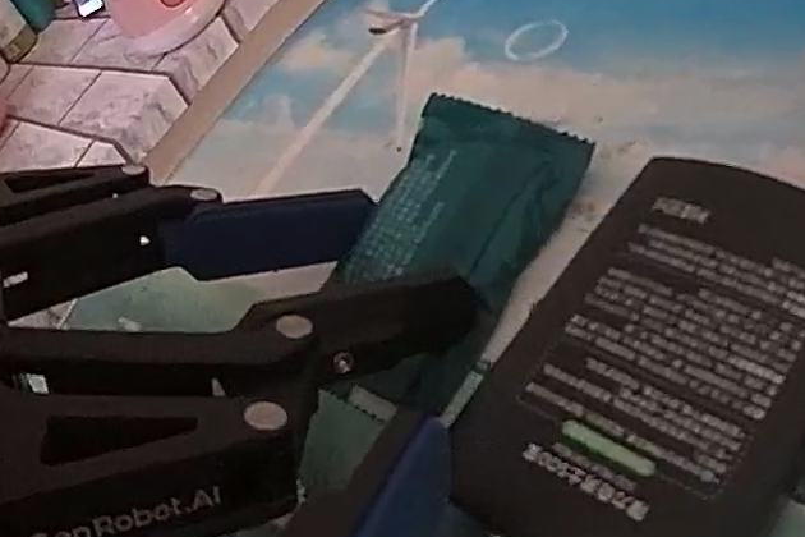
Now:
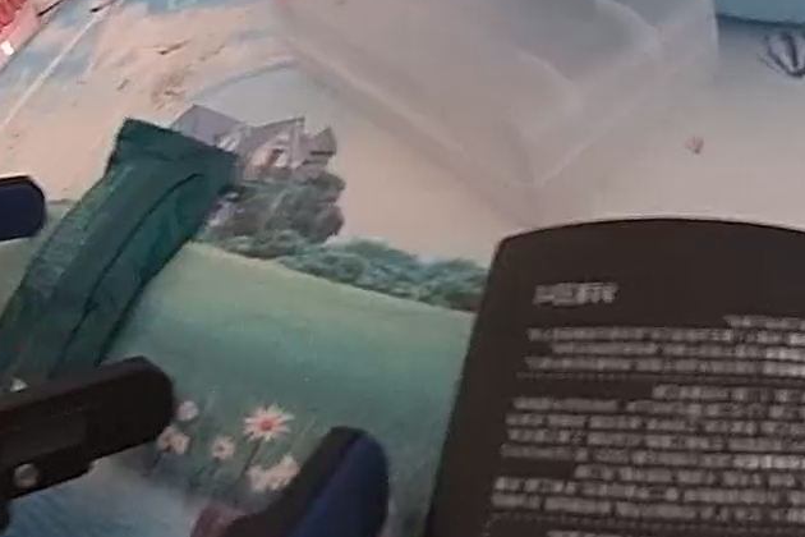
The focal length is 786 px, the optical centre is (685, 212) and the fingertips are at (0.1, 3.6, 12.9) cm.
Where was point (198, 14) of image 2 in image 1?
[559, 75]
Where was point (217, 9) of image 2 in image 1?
[591, 76]
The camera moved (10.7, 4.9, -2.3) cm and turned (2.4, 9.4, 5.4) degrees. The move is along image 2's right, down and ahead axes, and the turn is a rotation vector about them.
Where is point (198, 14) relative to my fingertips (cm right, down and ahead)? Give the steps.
In image 1: (559, 75)
Lens distortion: too large to triangulate
Depth by eye ≈ 25.1 cm
Right of the camera ≈ -18.6 cm
Down from the camera ≈ -7.5 cm
Offset = (right, down, depth) - fingertips = (-18.6, -7.5, 25.1) - (0.1, 3.6, 12.9) = (-18.7, -11.1, 12.2) cm
Would closing now pinch that exact spot? no
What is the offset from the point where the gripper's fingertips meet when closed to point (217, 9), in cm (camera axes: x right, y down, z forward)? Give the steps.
In image 1: (591, 76)
Lens distortion: too large to triangulate
Depth by eye ≈ 25.1 cm
Right of the camera ≈ -17.6 cm
Down from the camera ≈ -7.6 cm
Offset = (right, down, depth) - fingertips = (-17.6, -7.6, 25.1) - (0.1, 3.6, 12.9) = (-17.7, -11.2, 12.2) cm
Would closing now pinch that exact spot? no
